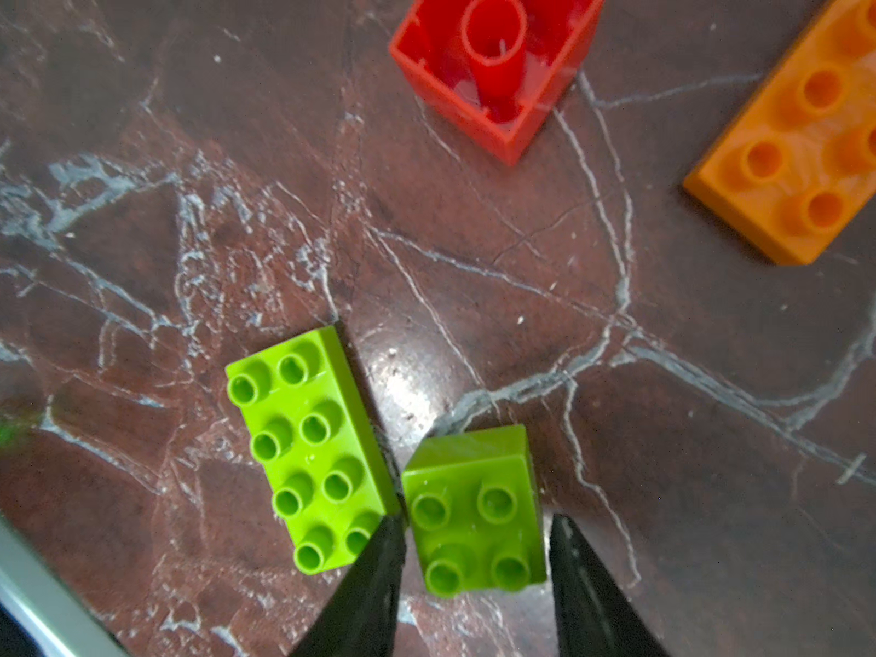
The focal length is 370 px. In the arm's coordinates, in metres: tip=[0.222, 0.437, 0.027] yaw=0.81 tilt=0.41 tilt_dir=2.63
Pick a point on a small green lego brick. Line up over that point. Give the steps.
Small green lego brick: pixel (291, 386)
Spot straight below the gripper: (476, 533)
Gap right in the image: about -0.051 m
Gap up in the image: about 0.033 m
Image right, in the arm's axes = (cos(yaw), sin(yaw)) = (cos(0.81), sin(0.81)) = (0.689, 0.724)
Image up, in the arm's axes = (-sin(yaw), cos(yaw)) = (-0.724, 0.689)
Move = gap right * image right + gap up * image up = -0.051 * (0.689, 0.724) + 0.033 * (-0.724, 0.689) = (-0.059, -0.014) m
New position = tip + move = (0.222, 0.437) + (-0.059, -0.014) = (0.163, 0.423) m
Distance to move = sqrt((-0.059)^2 + (-0.014)^2) = 0.061 m
Lined up to begin with (within 0.02 m)? 0.061 >= 0.02, so no
